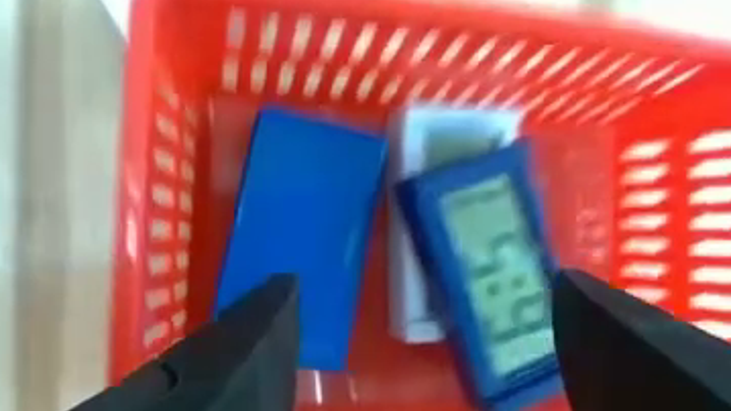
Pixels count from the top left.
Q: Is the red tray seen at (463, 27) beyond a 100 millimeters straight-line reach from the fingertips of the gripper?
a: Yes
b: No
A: b
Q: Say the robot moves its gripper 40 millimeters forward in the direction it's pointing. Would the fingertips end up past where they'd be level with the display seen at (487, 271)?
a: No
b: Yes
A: a
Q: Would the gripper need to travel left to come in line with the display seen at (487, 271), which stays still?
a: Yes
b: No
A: b
